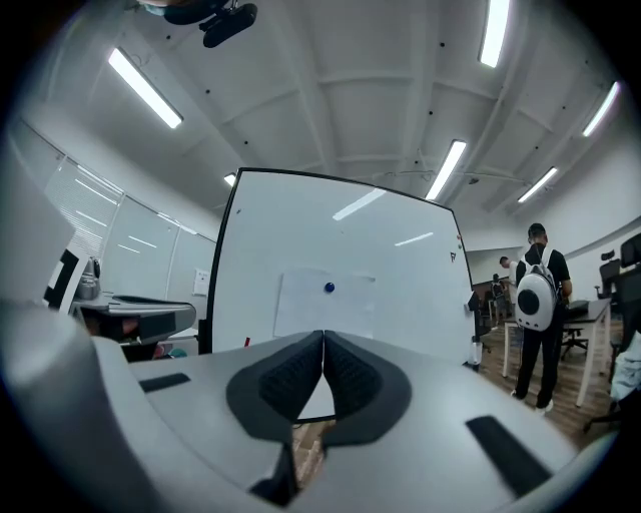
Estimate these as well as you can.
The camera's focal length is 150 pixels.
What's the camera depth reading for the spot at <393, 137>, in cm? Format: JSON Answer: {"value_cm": 224.9}
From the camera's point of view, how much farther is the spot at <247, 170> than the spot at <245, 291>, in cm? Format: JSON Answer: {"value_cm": 12.5}
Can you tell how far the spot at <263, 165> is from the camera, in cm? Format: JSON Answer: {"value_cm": 288.3}
